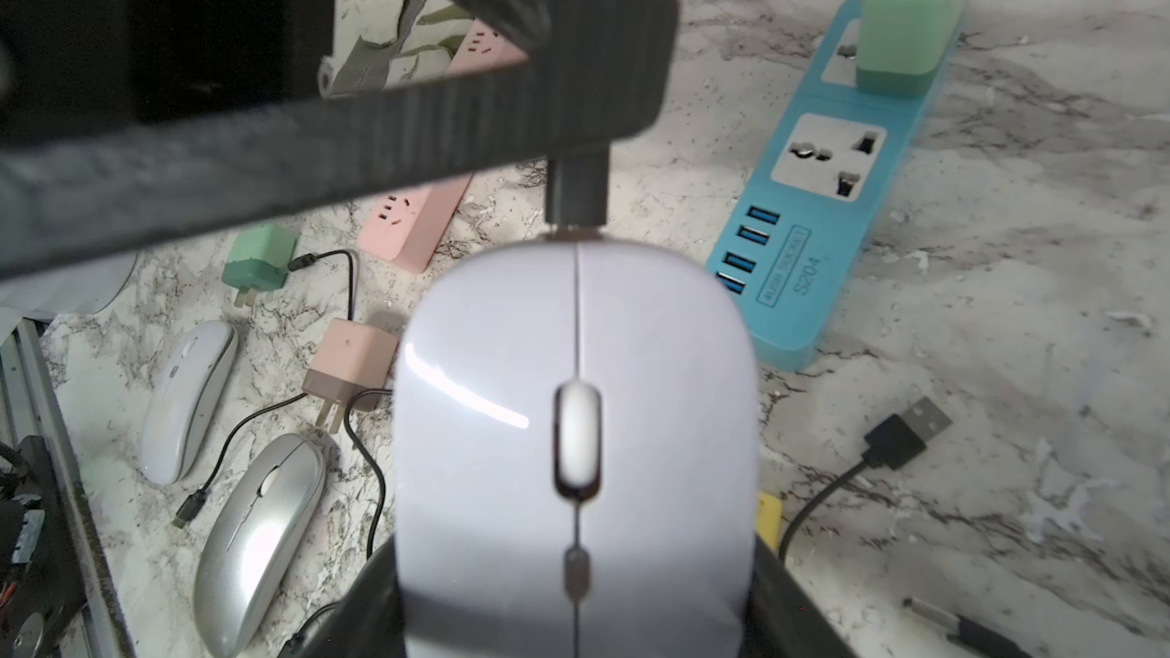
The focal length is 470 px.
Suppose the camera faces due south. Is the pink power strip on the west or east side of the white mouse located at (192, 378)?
west
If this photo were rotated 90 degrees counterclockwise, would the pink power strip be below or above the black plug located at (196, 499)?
above
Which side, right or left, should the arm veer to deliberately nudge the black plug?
left
